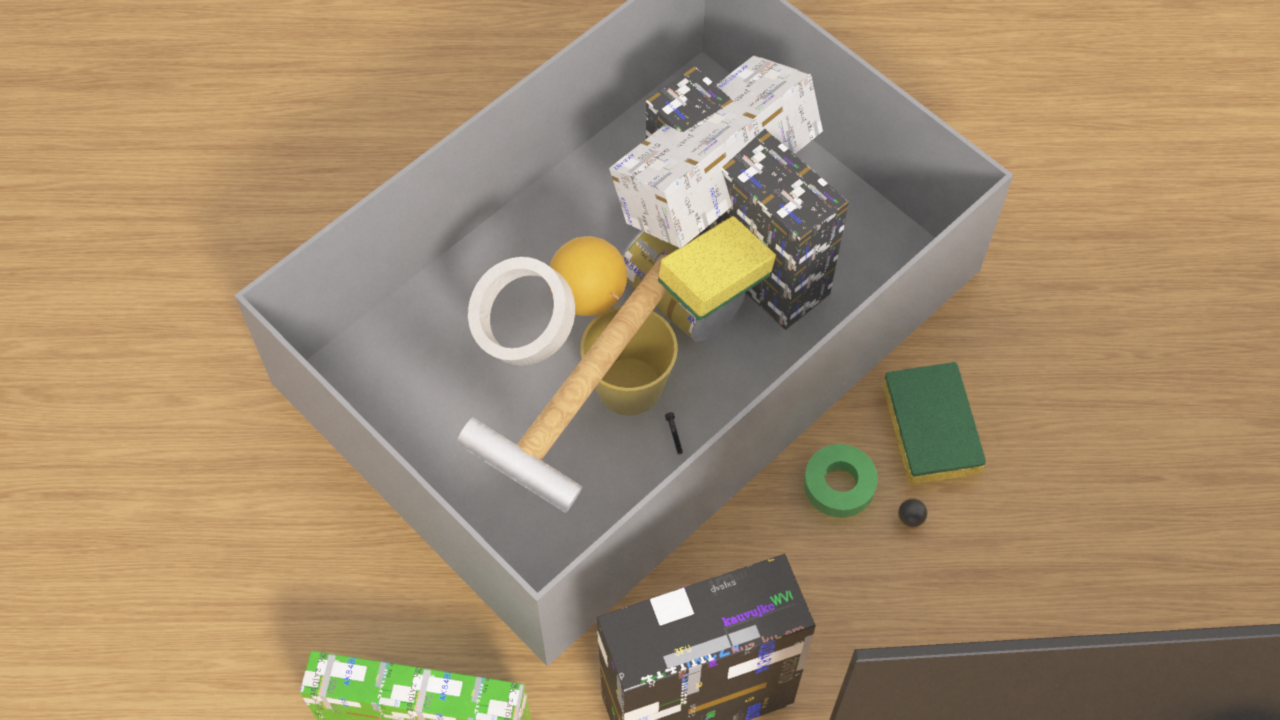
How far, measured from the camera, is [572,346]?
163.6 centimetres

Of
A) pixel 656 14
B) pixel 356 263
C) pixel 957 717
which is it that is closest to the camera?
pixel 957 717

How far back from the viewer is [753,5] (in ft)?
5.489

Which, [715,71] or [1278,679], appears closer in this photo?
[1278,679]

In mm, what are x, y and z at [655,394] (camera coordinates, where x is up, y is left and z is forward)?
(-33, -15, 1565)

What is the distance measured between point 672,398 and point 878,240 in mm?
281

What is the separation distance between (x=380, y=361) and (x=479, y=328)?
0.153m

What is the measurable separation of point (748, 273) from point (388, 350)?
37.2 centimetres

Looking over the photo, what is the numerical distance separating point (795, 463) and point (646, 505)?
24.7 centimetres

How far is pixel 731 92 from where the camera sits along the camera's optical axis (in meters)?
1.582

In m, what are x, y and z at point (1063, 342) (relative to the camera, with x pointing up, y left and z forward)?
(0.017, -0.422, 1.642)

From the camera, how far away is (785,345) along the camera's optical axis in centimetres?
163.6

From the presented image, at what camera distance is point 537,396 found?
1.609 meters

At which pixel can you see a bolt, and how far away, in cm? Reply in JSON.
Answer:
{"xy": [674, 431], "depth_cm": 158.3}

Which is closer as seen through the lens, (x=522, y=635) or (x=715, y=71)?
(x=522, y=635)

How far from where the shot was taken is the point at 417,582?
59.87 inches

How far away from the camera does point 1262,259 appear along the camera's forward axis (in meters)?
1.688

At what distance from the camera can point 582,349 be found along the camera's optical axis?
1544 millimetres
